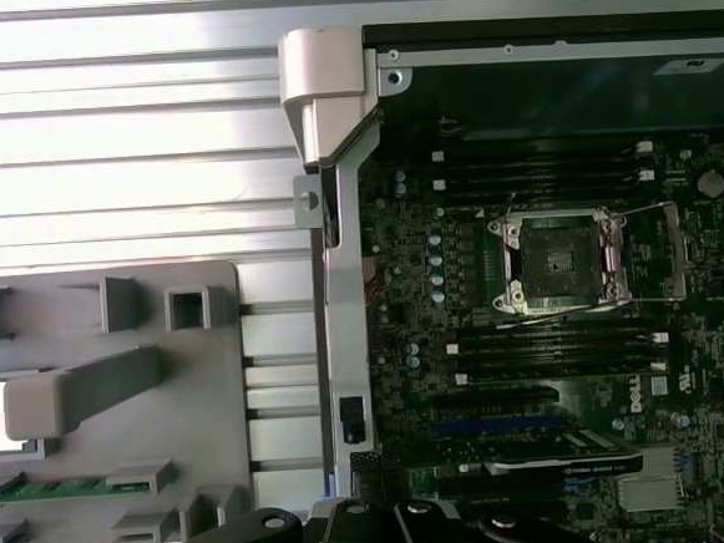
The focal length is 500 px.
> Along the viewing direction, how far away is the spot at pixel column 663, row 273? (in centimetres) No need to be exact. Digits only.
36
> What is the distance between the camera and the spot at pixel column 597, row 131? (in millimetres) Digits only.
358
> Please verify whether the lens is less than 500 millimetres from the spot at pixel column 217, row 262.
yes
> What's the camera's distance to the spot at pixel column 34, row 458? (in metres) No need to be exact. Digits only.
0.35
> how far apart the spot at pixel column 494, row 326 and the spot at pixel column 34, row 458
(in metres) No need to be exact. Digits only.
0.34
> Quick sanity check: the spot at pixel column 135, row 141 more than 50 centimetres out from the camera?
no
